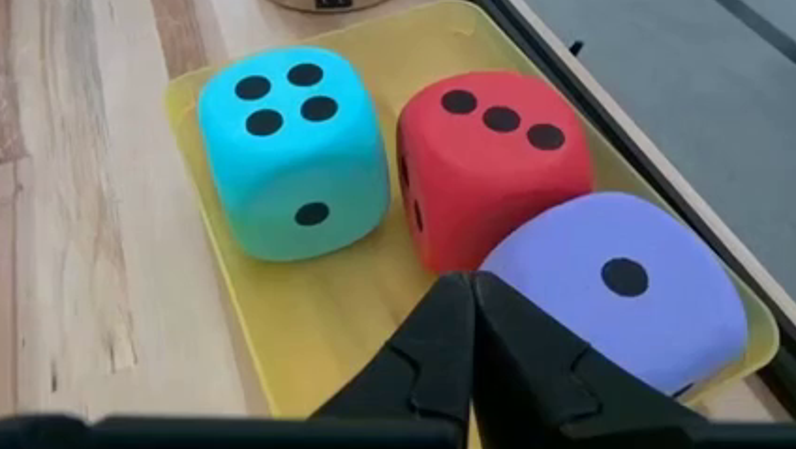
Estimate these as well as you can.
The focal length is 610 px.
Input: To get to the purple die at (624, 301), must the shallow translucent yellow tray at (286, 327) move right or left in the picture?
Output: right
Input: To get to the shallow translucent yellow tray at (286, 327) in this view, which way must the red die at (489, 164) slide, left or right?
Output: left
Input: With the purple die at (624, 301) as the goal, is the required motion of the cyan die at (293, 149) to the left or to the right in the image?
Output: right
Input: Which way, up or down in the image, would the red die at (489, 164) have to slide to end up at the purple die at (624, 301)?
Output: down
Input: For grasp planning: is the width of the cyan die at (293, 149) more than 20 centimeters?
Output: no
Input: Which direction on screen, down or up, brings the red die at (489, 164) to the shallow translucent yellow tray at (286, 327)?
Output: down
